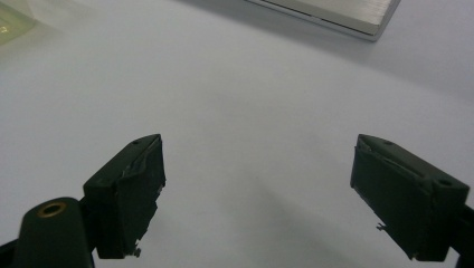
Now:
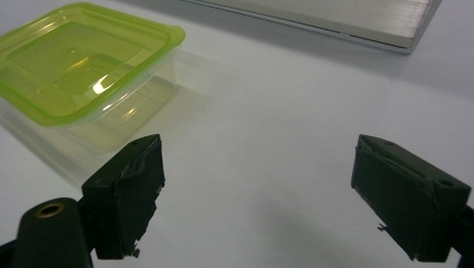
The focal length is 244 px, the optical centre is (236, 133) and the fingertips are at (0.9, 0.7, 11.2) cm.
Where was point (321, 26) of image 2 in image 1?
[294, 8]
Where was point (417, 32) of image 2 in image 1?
[383, 20]
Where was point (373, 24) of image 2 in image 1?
[344, 8]
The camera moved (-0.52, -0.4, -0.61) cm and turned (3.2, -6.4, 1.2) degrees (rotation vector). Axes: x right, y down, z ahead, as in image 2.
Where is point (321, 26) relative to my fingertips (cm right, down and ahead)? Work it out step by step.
In image 1: (294, 8)
Lens distortion: small
With the camera's turn undone = (294, 8) rotated by (-3.2, 6.4, -1.2) degrees = (319, 20)
Shift in y = 20 - 26 = -6 px, too small to triangulate
Depth by eye ≈ 24.3 cm
Right of the camera = (x - centre x) * depth / focal length = (321 - 236) * 24.3 / 244 = 8.5 cm
Down from the camera = (y - centre y) * depth / focal length = (26 - 133) * 24.3 / 244 = -10.7 cm
From the fingertips = (right, down, depth) - fingertips = (8.5, -10.7, 24.3) - (0.9, 0.7, 11.2) = (7.6, -11.4, 13.1) cm
Between the fingers? no
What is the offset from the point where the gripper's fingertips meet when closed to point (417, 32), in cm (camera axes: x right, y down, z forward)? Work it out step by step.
In image 1: (383, 20)
Lens distortion: small
With the camera's turn undone = (383, 20) rotated by (-3.2, 6.4, -1.2) degrees = (416, 25)
Shift in y = 25 - 32 = -7 px, too small to triangulate
Depth by eye ≈ 21.3 cm
Right of the camera ≈ 16.0 cm
Down from the camera ≈ -8.9 cm
From the fingertips = (right, down, depth) - fingertips = (16.0, -8.9, 21.3) - (0.9, 0.7, 11.2) = (15.1, -9.6, 10.1) cm
Between the fingers? no
